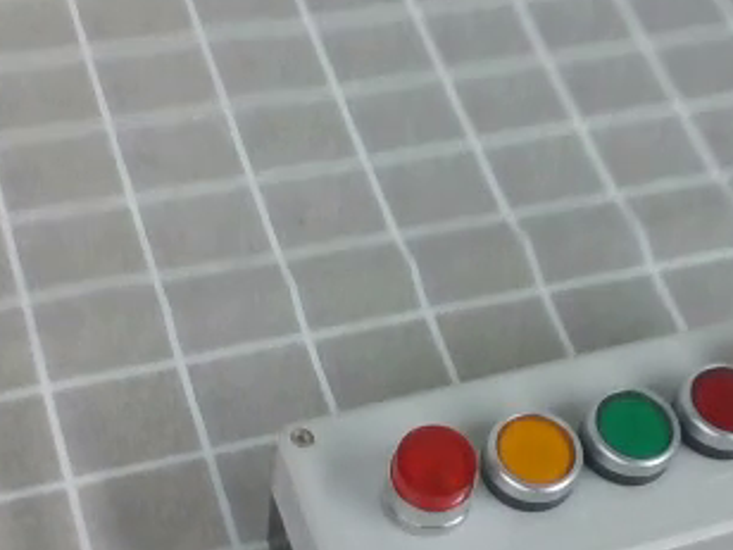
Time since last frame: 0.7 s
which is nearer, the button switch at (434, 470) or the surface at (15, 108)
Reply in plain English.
I'd say the button switch at (434, 470).
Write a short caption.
A push-button control box on a grey and white checked surface.
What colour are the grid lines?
White
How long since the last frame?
0.7 s
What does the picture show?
A light grey control box with a row of round coloured buttons sits on a grey surface marked with a grid of white lines.
